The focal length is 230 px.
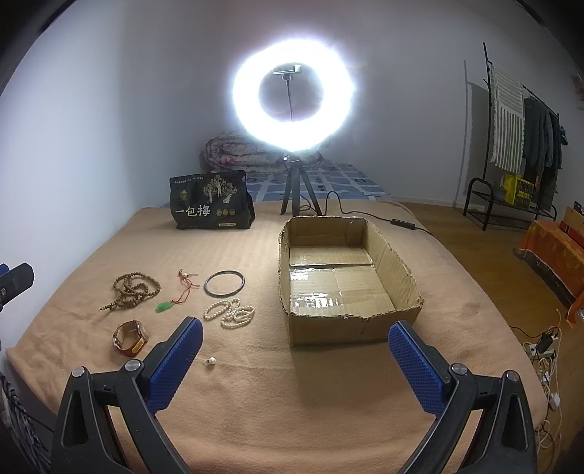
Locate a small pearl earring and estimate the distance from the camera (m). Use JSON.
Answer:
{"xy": [211, 361], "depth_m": 0.232}

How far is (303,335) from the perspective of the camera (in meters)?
0.24

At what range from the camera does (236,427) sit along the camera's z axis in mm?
168

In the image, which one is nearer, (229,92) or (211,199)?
(211,199)

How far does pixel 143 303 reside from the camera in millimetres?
318

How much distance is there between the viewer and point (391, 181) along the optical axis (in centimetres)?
176.8

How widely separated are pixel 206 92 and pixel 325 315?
154.0cm

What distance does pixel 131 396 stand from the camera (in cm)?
4.5

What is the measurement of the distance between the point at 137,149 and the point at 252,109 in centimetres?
53.6

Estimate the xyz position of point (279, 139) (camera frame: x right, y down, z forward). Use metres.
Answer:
(-0.035, -0.272, 0.488)

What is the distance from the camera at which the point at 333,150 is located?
1.65 metres

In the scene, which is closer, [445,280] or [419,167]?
[445,280]

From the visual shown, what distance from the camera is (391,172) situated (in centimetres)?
172.4

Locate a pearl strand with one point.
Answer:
(230, 311)

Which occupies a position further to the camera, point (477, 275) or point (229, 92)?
point (229, 92)

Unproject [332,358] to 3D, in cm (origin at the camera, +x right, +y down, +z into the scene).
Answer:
(4.6, 12.5, 24.3)

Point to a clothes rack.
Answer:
(487, 133)

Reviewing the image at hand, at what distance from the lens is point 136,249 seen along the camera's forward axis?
18.83 inches

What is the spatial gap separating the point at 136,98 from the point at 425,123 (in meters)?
2.04

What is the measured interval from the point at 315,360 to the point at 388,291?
162mm
